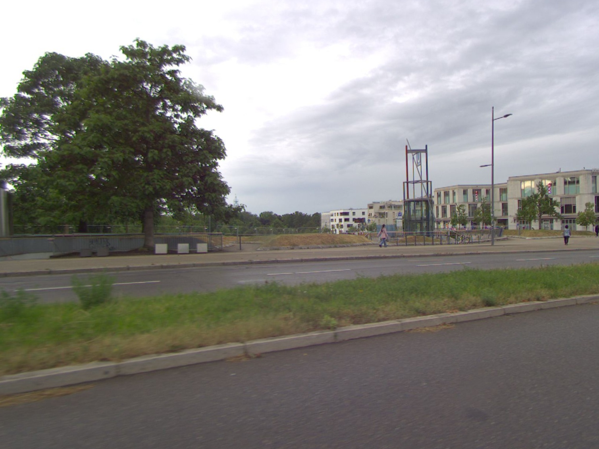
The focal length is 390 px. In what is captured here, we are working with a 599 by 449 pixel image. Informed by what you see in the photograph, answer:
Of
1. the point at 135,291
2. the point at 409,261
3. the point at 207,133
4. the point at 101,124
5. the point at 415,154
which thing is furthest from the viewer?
the point at 415,154

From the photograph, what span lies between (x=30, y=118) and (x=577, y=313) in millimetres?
32869

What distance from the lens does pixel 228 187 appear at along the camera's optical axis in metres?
24.5

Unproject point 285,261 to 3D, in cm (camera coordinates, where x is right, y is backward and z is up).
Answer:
(-49, -1465, -131)

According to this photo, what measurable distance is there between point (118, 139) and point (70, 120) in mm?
3043

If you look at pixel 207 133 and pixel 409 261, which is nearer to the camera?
pixel 409 261

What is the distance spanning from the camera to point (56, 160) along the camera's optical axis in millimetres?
18509

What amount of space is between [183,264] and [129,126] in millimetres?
13111

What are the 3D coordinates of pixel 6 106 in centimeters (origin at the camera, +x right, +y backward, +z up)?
(-1991, -2802, 772)

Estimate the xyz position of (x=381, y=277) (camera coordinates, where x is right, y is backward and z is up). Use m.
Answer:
(1.77, -8.27, -1.09)

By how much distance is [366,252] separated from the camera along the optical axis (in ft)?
57.4

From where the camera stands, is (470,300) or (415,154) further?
(415,154)

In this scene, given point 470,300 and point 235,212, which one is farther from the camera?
point 235,212

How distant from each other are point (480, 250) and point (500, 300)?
14608 millimetres

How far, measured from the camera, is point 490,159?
2917cm

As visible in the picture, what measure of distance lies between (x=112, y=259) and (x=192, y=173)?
24.9ft

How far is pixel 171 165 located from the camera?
21149 mm

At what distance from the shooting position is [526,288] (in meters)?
7.64

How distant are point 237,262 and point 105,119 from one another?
1010 cm

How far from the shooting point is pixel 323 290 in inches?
282

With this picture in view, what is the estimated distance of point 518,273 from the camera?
8.90m

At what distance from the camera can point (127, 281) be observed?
9.61 metres

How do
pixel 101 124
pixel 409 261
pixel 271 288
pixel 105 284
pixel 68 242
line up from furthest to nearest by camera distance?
pixel 68 242 > pixel 101 124 > pixel 409 261 > pixel 271 288 > pixel 105 284
